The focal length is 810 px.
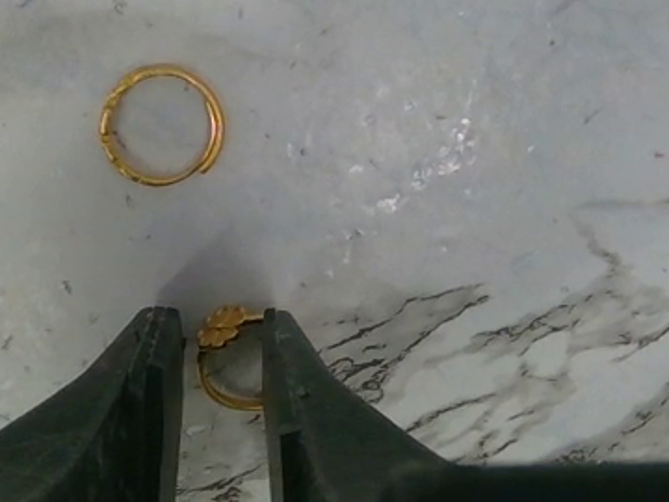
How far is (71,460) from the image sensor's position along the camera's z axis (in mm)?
78

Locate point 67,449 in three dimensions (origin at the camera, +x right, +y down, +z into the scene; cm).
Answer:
(-2.7, 2.0, 8.1)

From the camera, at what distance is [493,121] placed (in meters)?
0.148

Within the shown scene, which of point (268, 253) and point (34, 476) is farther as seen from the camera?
point (268, 253)

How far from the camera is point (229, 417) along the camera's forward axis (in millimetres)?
161

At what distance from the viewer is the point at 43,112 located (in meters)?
0.132

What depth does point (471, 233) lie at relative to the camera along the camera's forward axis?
15.6 cm

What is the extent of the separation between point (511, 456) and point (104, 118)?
0.110 meters

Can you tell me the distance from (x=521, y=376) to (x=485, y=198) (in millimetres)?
40

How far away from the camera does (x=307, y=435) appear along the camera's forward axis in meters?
0.087

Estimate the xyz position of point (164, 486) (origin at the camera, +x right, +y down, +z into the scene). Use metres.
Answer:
(-0.025, 0.035, 0.118)

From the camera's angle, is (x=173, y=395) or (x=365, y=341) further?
(x=365, y=341)

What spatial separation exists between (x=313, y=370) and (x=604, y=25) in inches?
3.27

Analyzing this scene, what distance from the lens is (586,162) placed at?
15.5 centimetres

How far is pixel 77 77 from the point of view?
5.17 inches

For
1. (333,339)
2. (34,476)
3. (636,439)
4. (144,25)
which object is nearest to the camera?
(34,476)

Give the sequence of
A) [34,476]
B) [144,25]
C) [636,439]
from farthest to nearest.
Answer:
[636,439] → [144,25] → [34,476]

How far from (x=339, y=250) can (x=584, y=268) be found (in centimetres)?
4.9

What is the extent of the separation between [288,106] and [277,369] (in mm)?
50

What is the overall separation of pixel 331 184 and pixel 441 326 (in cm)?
3.8

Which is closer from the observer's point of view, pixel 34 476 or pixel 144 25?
pixel 34 476

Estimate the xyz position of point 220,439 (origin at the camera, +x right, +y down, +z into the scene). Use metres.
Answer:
(-0.023, 0.038, 0.163)

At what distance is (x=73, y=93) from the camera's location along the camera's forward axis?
0.433ft
